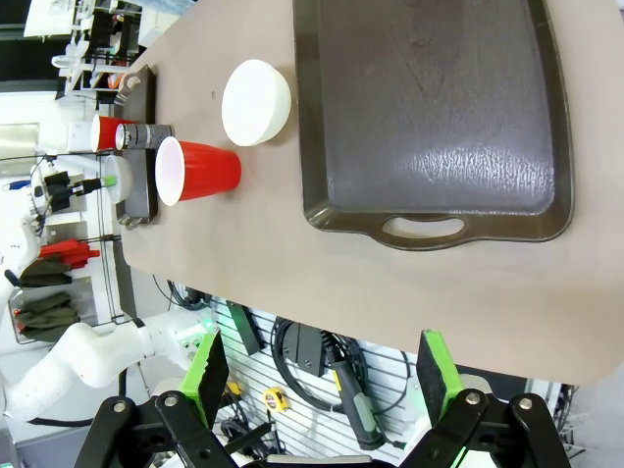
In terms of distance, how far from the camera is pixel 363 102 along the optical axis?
36.5 centimetres

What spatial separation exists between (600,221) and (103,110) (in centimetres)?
436.3

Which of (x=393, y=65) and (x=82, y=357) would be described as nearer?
(x=393, y=65)

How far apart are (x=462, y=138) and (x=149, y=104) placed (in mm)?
709

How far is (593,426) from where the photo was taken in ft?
2.654

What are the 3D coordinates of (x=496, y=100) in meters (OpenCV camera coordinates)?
(0.161, -0.118, 0.268)

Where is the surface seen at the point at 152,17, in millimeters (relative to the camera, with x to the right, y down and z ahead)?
(-1097, -1493, 1961)

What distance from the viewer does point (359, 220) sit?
378 millimetres

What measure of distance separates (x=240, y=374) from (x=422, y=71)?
83.9 centimetres

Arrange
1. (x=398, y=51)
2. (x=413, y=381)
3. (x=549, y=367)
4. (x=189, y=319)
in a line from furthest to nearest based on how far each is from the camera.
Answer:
(x=189, y=319)
(x=413, y=381)
(x=398, y=51)
(x=549, y=367)

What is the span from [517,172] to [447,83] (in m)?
0.104

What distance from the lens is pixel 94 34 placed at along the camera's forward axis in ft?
6.912

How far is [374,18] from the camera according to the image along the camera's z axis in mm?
337

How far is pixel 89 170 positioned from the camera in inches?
139.37

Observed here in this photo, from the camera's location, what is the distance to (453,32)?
0.282m

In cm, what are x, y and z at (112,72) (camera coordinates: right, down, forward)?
(-163.5, -133.1, 239.1)

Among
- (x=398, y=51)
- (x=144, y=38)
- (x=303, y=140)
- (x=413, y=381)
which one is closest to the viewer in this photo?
(x=398, y=51)

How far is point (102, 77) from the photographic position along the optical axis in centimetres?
267.9

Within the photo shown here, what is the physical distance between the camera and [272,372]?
2.600 ft

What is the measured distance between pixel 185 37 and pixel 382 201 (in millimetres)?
563

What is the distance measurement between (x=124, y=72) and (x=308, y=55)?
2994 mm

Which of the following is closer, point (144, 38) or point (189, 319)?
point (189, 319)

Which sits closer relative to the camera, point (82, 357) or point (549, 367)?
point (549, 367)
